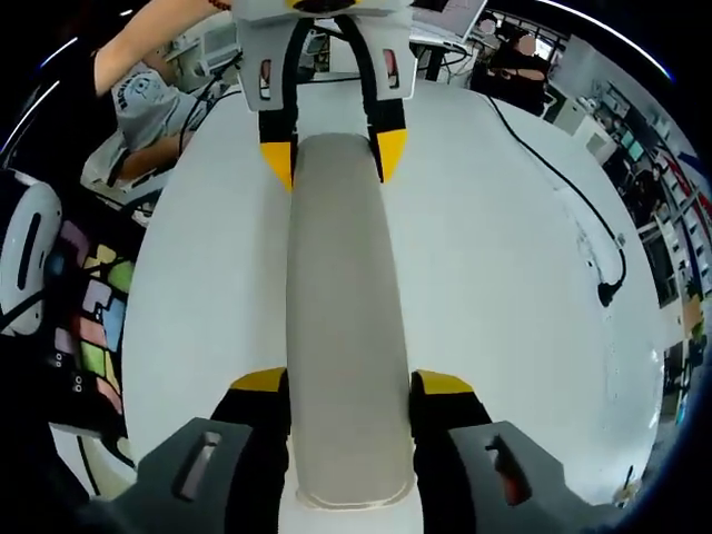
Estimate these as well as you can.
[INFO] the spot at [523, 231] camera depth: 21.8 centimetres.
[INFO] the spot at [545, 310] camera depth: 17.8 centimetres.
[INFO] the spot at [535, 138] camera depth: 34.4 centimetres.
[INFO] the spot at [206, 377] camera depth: 14.0 centimetres.
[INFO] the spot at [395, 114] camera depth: 12.5 centimetres.
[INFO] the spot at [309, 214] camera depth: 12.3 centimetres.
